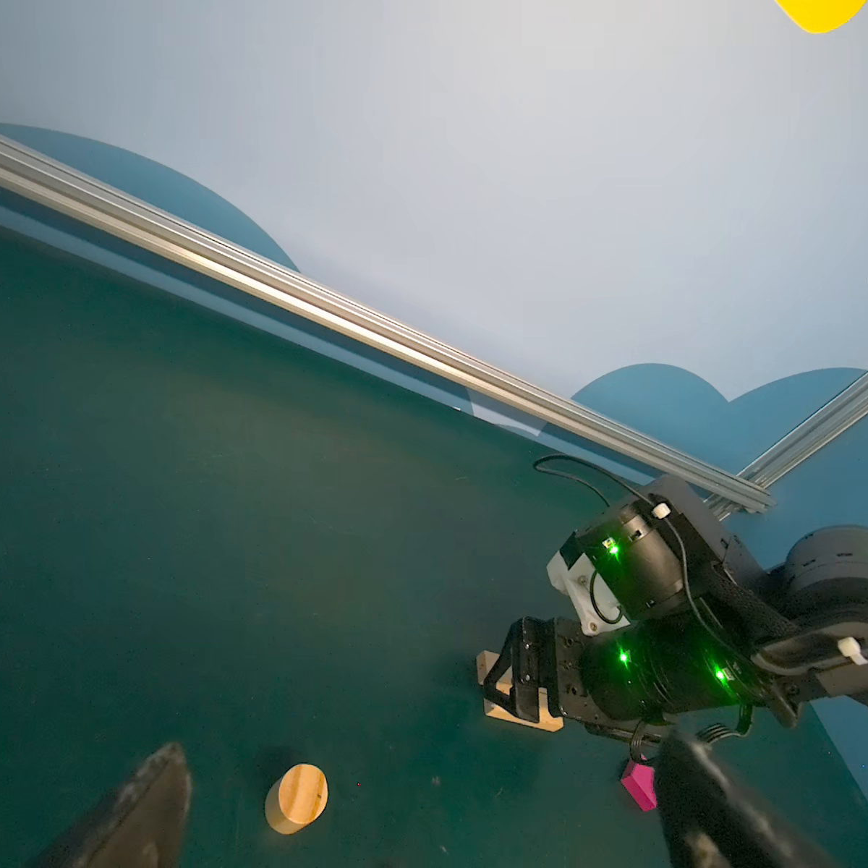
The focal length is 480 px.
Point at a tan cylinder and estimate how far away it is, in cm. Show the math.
Position in the image: (297, 797)
Opposite edges: (278, 780), (314, 818)
Size in the image = √((314 − 278)² + (818 − 780)²) = 52 px
Actual size ≈ 2.9 cm
Distance from the camera = focal length × actual size / size in the image = 480 × 2.9 / 52 = 26.8 cm
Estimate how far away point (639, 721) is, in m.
0.30
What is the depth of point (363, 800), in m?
0.32
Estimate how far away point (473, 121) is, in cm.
46.8
